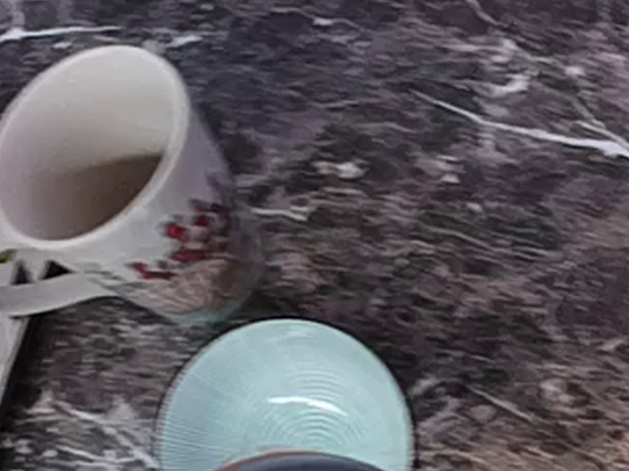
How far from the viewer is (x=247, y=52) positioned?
44.3 cm

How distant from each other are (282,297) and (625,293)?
0.178 m

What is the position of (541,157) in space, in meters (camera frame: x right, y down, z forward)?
(0.123, -0.042, 0.369)

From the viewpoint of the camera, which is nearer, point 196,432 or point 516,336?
point 196,432

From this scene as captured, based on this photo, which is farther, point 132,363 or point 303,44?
point 303,44

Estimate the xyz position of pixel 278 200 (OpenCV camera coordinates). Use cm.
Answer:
(-2.0, -2.0, 39.6)

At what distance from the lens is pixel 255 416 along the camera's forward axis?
1.062 ft

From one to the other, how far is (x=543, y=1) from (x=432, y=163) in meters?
0.135

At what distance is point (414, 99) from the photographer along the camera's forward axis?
1.315 feet

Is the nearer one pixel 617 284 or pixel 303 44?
pixel 617 284

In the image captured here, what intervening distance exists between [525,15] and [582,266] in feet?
0.540

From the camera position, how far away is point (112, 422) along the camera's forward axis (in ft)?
1.202

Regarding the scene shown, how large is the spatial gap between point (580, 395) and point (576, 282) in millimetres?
57

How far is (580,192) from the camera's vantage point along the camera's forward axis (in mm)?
356

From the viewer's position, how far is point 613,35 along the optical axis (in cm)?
38.7

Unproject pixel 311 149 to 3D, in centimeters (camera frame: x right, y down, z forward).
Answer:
(-0.2, -5.0, 40.4)

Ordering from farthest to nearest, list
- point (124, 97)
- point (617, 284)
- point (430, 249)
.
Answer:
point (430, 249) → point (617, 284) → point (124, 97)

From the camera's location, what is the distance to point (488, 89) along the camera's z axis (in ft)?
1.288

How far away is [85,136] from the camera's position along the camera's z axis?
31.0 cm

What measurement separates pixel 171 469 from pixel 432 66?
267mm

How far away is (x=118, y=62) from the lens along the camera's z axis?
0.288 metres

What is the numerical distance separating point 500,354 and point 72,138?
227 millimetres

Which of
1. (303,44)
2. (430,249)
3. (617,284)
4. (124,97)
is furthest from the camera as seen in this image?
(303,44)
